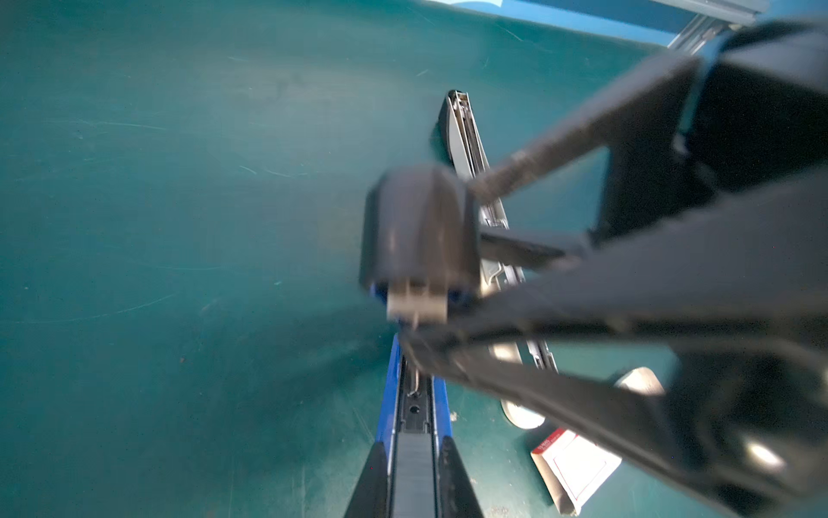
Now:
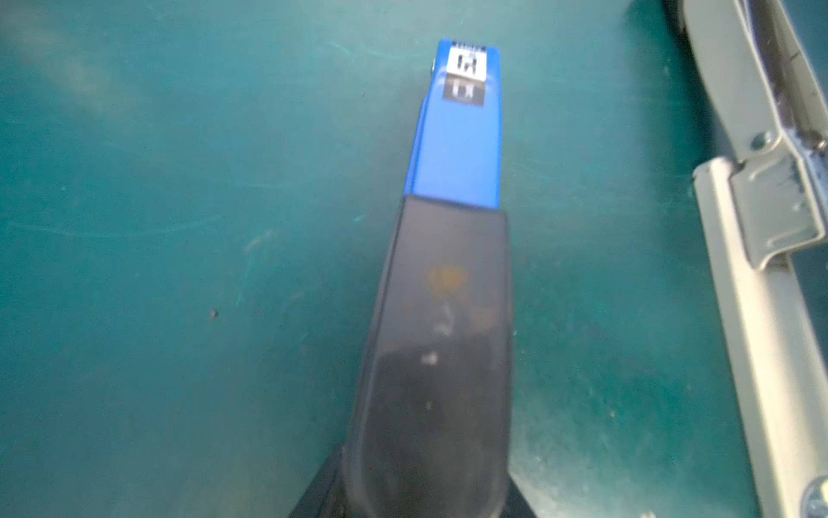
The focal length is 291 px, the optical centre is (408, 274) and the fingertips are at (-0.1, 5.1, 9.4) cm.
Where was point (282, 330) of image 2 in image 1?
[235, 361]
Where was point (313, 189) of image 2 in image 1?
[243, 267]
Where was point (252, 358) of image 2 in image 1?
[216, 383]
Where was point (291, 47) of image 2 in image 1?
[211, 169]
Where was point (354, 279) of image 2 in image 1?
[281, 321]
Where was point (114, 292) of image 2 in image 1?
[95, 359]
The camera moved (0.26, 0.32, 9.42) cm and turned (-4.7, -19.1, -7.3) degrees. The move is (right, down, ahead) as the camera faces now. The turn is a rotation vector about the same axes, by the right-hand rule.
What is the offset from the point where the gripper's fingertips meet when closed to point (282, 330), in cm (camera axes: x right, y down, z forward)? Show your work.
Same point in image 1: (235, 361)
Lens distortion: small
Without the rotation = (235, 361) rotated by (4.7, 19.1, 7.3) degrees = (343, 313)
Parallax in x = 343 - 282 = 61 px
Pixels from centre = 343 - 408 = -65 px
Depth = (focal length · move right - pixels from centre · move ahead) / parallax = (291 · 0.26 - (-65) · 9.42) / 61 = (75.66 - (-612.3)) / 61 = 687.96 / 61 = 11.3 cm
Right of the camera ≈ -4.9 cm
Down from the camera ≈ 2.0 cm
From the fingertips = (right, down, depth) - fingertips = (-4.9, 2.0, 11.3) - (-0.1, 5.1, 9.4) = (-4.8, -3.1, 1.9) cm
Between the fingers? no
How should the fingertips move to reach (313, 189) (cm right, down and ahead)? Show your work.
Same point in image 1: (243, 267)
Lens distortion: small
Without the rotation = (243, 267) rotated by (4.7, 19.1, 7.3) degrees = (357, 232)
Parallax in x = 357 - 313 = 44 px
Pixels from centre = 357 - 408 = -51 px
Depth = (focal length · move right - pixels from centre · move ahead) / parallax = (291 · 0.26 - (-51) · 9.42) / 44 = (75.66 - (-480.42)) / 44 = 556.08 / 44 = 12.6 cm
Right of the camera ≈ -4.1 cm
Down from the camera ≈ -3.5 cm
From the fingertips = (right, down, depth) - fingertips = (-4.1, -3.5, 12.6) - (-0.1, 5.1, 9.4) = (-4.0, -8.6, 3.2) cm
Between the fingers? no
